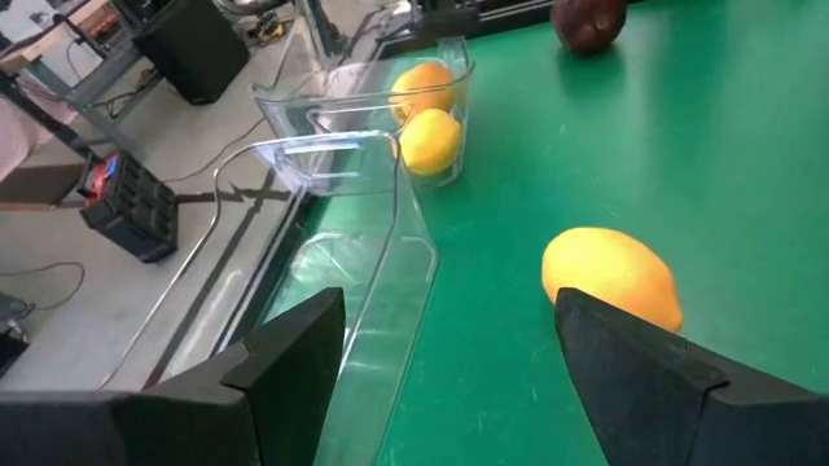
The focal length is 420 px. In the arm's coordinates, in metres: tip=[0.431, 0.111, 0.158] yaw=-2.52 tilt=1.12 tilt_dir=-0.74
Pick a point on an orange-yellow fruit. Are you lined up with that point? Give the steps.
Orange-yellow fruit: at (600, 263)
Where the gripper would land if it went straight down: (556, 462)
Error right in the picture ≈ 0.048 m
Error up in the picture ≈ 0.079 m
Picture right, in the arm's axes = (cos(yaw), sin(yaw)) = (cos(-2.52), sin(-2.52)) = (-0.813, -0.582)
Picture up, in the arm's axes = (-sin(yaw), cos(yaw)) = (0.582, -0.813)
Move = error right · picture right + error up · picture up = 0.048 · (-0.813, -0.582) + 0.079 · (0.582, -0.813) = (0.007, -0.092) m
New position = tip + move = (0.431, 0.111) + (0.007, -0.092) = (0.438, 0.019) m
Distance to move = √(0.007² + (-0.092)²) = 0.092 m
Lined up (within 0.02 m)? 0.092 ≥ 0.02, so no
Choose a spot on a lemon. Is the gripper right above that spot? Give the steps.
Lemon: at (430, 136)
Where the gripper would land if it went straight down: (556, 462)
Error right in the picture ≈ -0.044 m
Error up in the picture ≈ 0.242 m
Picture right, in the arm's axes = (cos(yaw), sin(yaw)) = (cos(-2.52), sin(-2.52)) = (-0.813, -0.582)
Picture up, in the arm's axes = (-sin(yaw), cos(yaw)) = (0.582, -0.813)
Move = error right · picture right + error up · picture up = -0.044 · (-0.813, -0.582) + 0.242 · (0.582, -0.813) = (0.177, -0.171) m
New position = tip + move = (0.431, 0.111) + (0.177, -0.171) = (0.608, -0.060) m
Distance to move = √(0.177² + (-0.171)²) = 0.246 m
Lined up (within 0.02 m)? 0.246 ≥ 0.02, so no
